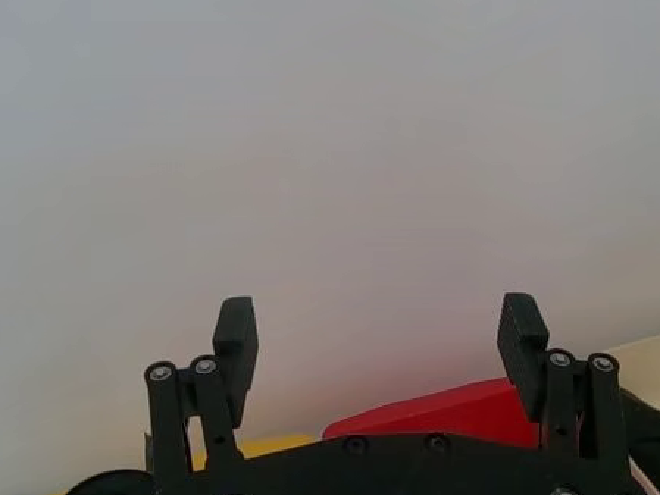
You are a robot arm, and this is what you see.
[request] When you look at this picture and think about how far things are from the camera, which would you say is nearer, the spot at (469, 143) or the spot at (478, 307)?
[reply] The spot at (469, 143).
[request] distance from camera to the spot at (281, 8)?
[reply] 32.2 cm.
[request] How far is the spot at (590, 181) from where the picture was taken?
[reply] 42.5 cm.
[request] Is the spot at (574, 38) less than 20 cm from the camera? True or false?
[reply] False.
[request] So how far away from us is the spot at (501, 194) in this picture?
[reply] 40.5 cm.
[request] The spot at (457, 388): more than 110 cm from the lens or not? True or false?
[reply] False.
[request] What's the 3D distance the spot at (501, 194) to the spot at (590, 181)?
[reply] 7.8 cm.
